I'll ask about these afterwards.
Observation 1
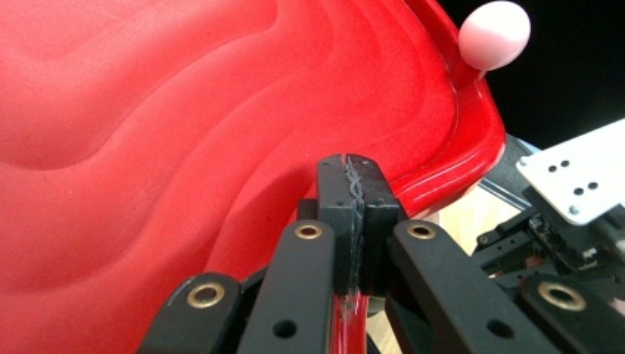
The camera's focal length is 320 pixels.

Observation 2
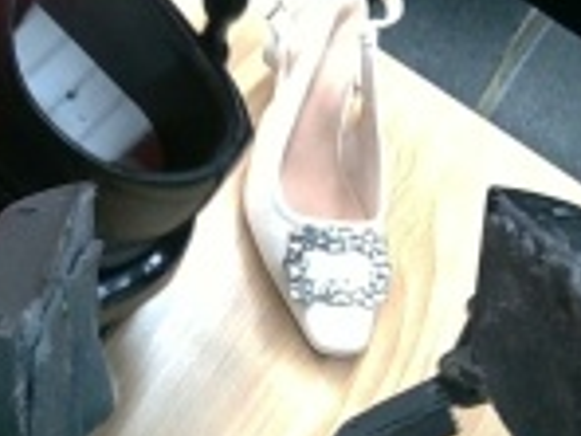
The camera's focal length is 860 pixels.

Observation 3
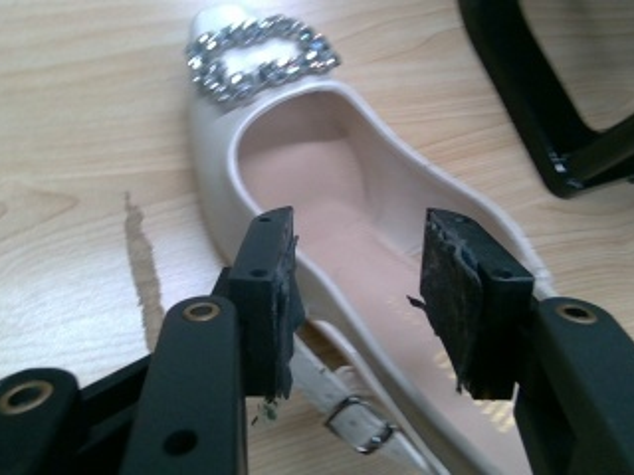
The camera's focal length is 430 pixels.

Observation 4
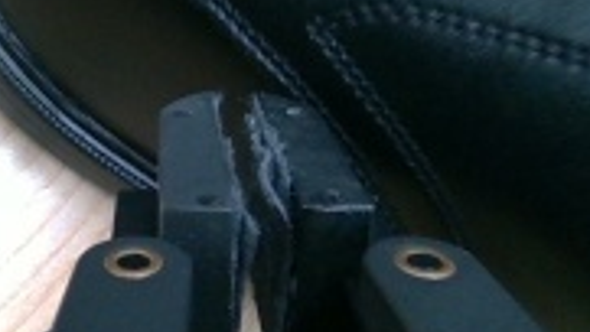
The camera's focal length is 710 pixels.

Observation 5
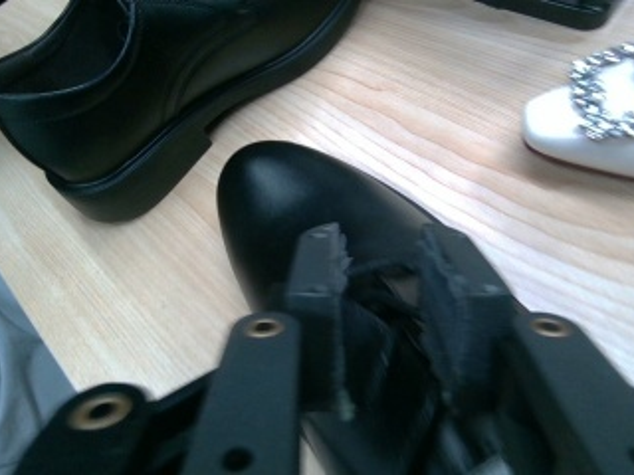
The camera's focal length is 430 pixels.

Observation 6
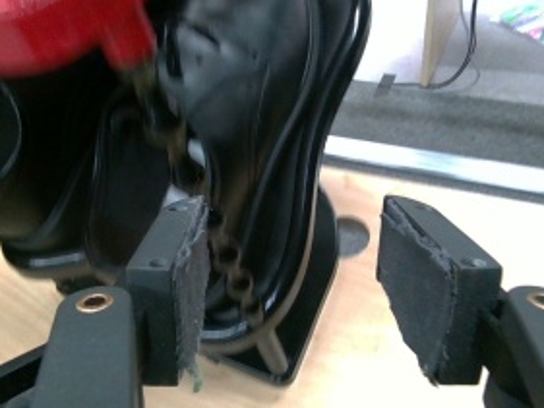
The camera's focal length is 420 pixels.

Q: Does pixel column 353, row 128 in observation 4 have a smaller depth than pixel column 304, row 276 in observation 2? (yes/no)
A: yes
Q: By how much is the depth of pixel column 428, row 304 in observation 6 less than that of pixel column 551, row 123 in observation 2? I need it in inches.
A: 61.6 in
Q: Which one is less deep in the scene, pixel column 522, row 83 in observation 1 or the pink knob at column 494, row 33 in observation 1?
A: the pink knob at column 494, row 33 in observation 1
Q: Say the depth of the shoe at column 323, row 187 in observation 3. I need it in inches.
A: 8.0 in
